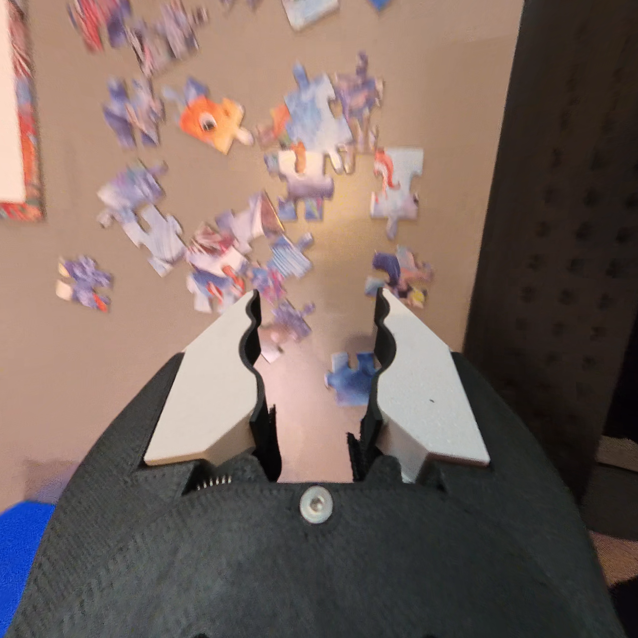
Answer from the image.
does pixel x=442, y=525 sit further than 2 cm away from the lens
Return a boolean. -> True
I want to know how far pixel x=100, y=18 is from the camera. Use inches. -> 7.7 in.
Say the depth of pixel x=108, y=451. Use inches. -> 2.4 in.
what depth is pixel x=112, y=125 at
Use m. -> 0.208 m.
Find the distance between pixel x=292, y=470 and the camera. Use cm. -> 24.3 cm.
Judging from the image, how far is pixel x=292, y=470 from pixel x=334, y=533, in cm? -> 22.3 cm.
